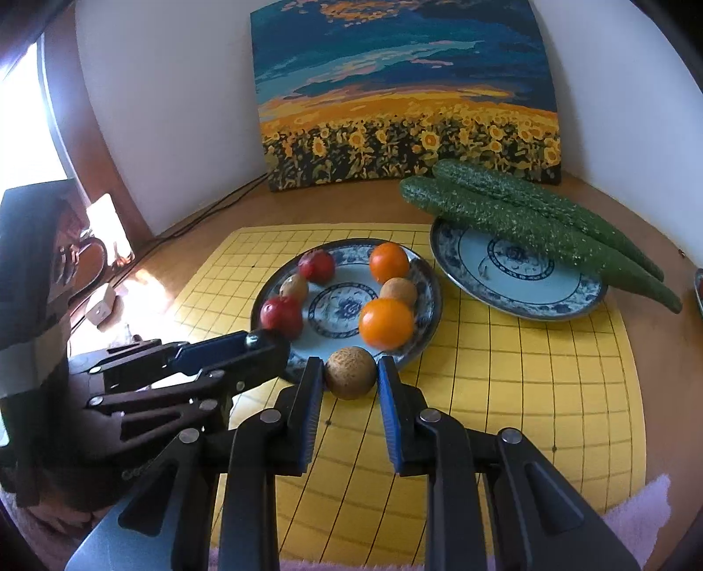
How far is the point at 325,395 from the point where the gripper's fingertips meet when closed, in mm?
51

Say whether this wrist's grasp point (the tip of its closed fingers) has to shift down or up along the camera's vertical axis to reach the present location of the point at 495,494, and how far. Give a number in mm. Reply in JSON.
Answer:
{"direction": "down", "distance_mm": 21}

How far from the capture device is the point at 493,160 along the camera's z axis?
0.324 m

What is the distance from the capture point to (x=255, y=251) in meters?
0.306

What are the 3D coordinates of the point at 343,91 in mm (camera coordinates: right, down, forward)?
(-13, -310, 327)

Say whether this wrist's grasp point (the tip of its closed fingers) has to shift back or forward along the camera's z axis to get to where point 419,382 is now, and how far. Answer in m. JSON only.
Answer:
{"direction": "forward", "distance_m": 0.031}

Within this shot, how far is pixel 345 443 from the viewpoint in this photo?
141mm

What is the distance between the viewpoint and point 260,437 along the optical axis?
0.067m

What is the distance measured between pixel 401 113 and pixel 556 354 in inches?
14.28

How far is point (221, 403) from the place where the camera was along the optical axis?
96mm

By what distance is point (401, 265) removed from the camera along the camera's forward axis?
0.195 metres

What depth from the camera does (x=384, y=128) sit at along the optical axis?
13.56 inches

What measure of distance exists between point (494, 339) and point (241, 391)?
0.162 metres

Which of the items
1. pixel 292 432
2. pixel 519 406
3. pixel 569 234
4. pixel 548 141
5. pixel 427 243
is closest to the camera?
pixel 292 432

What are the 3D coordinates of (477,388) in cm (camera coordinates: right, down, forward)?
(7.8, 5.8, 14.8)

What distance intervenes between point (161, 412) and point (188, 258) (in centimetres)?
33.6

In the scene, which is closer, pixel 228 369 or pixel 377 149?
pixel 228 369

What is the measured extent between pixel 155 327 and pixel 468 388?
0.315 meters

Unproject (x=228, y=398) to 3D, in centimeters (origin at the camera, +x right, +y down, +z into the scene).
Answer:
(-5.4, 4.5, 10.4)

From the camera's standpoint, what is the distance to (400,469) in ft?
0.207

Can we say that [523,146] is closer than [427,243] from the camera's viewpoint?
No

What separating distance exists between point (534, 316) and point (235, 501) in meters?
0.185

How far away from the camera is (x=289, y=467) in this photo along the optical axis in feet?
0.211

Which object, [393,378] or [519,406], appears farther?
[519,406]

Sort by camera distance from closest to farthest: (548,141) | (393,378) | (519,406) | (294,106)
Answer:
1. (393,378)
2. (519,406)
3. (548,141)
4. (294,106)

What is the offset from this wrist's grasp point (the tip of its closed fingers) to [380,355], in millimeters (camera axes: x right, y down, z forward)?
(18, 3, 45)

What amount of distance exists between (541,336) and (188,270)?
40.2 cm
